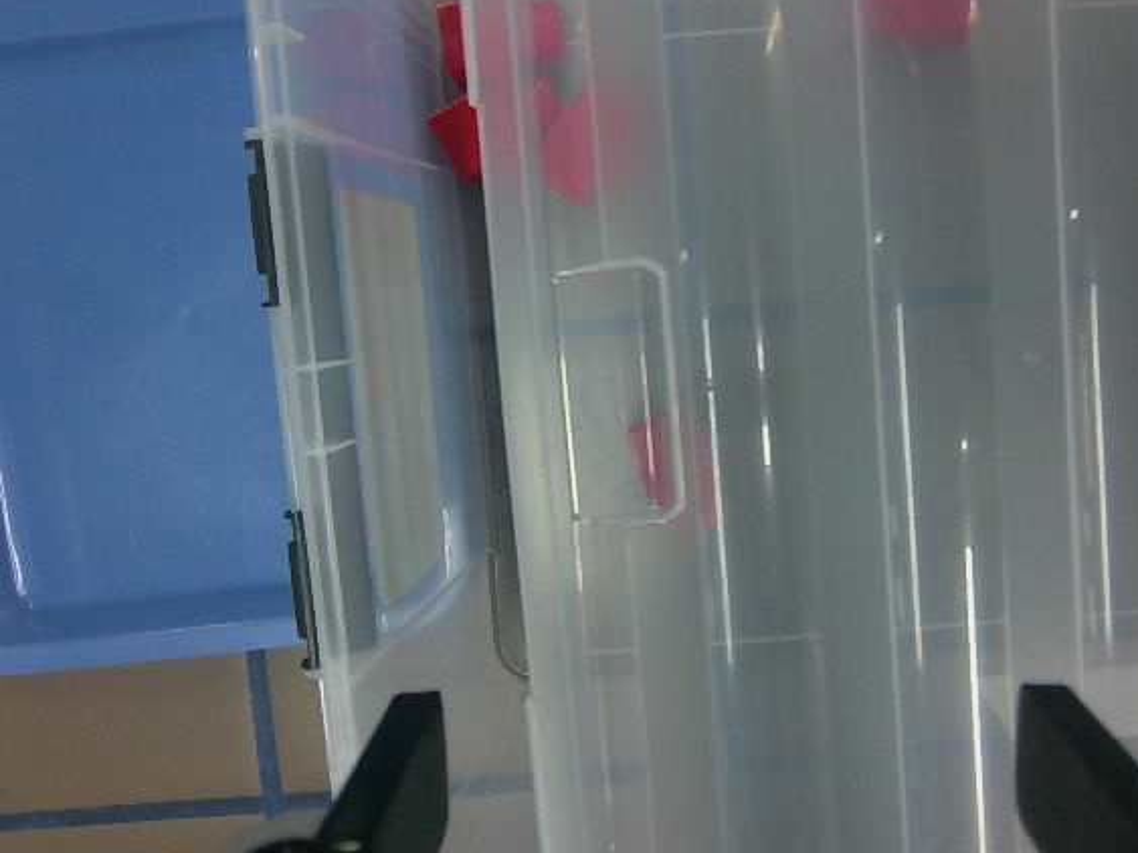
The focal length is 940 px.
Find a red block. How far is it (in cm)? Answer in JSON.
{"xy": [451, 124], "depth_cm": 42.6}
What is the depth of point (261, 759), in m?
0.49
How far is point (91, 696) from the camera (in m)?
0.48
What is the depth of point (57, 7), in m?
0.44
